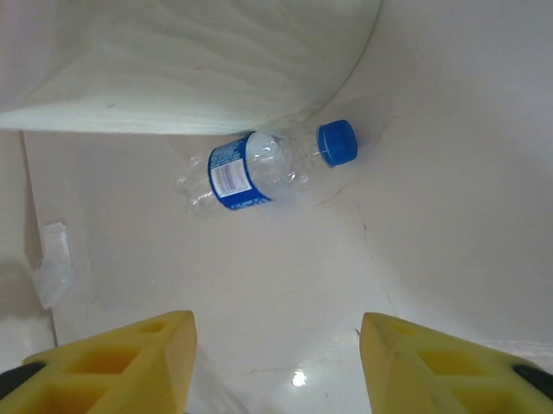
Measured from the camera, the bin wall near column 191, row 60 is 0.150 m away.
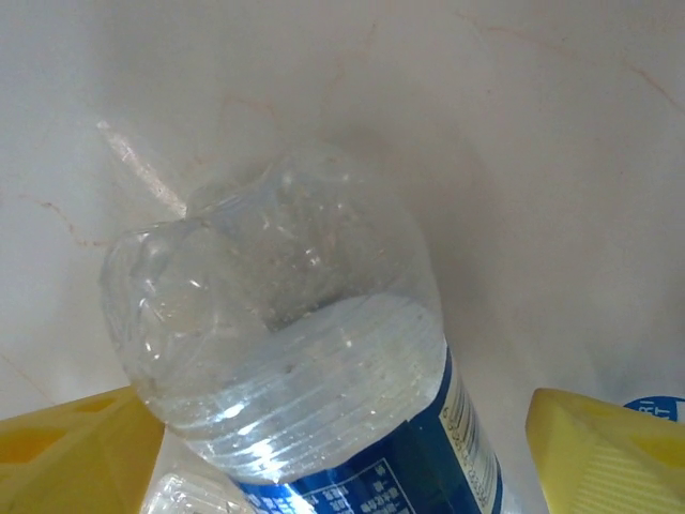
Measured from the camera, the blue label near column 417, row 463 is 0.077 m away.
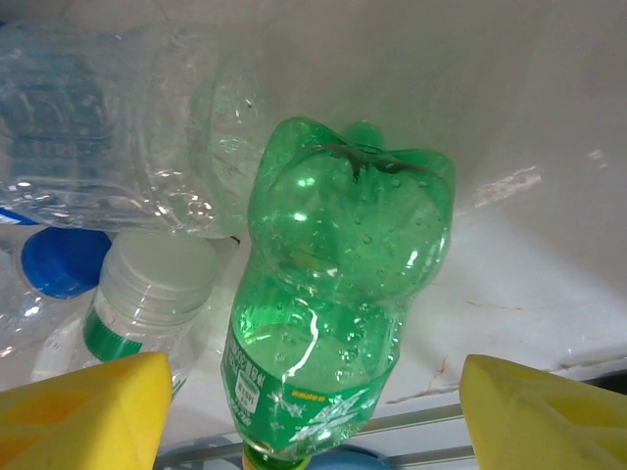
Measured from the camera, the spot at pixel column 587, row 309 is 0.149 m away.
